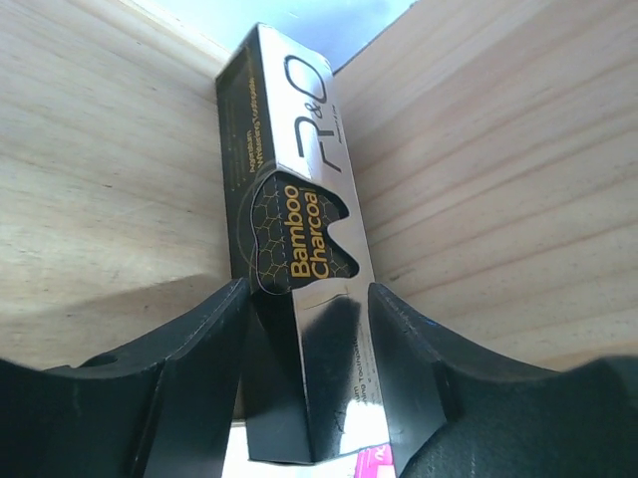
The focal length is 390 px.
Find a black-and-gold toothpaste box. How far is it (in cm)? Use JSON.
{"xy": [313, 407], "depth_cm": 12.1}
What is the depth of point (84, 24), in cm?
16.4
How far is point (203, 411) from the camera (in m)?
0.092
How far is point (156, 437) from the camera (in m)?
0.065
